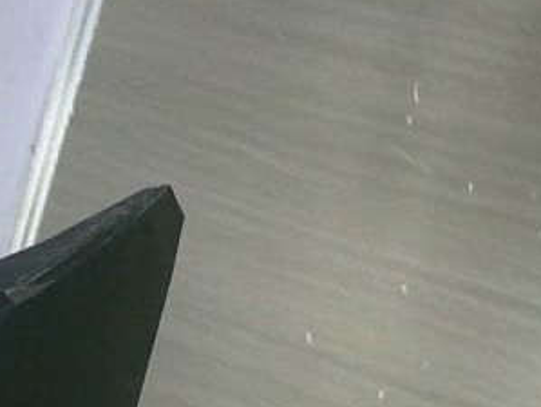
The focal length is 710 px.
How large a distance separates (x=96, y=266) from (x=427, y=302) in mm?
332

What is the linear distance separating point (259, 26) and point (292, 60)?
34 millimetres

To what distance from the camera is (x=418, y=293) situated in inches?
16.72

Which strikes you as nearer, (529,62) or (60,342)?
(60,342)

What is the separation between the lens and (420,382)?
42.5cm

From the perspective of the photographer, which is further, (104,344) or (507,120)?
(507,120)

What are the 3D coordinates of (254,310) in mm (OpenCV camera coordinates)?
(-9, 67, 470)

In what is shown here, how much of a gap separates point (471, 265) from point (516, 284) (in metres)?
0.028

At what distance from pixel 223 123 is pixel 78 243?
1.205 feet

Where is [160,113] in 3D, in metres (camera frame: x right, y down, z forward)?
(-0.074, -0.063, 0.500)

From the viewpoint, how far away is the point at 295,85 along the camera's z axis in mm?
457

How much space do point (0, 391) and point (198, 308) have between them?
15.69 inches

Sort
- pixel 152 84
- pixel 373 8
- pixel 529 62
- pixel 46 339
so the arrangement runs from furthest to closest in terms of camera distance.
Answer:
pixel 152 84
pixel 373 8
pixel 529 62
pixel 46 339

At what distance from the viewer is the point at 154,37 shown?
50.2 centimetres

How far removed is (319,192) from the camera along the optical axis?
45.1 centimetres

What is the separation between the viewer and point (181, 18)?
0.493m

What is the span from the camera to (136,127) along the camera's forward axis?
50.8 cm

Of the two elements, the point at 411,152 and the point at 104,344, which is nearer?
the point at 104,344

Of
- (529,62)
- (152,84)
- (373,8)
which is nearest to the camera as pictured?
(529,62)

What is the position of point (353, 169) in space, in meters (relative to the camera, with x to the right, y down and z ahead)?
(0.052, -0.021, 0.441)

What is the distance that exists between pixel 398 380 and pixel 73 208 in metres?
0.257

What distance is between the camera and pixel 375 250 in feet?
1.429

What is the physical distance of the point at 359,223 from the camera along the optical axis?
17.32 inches
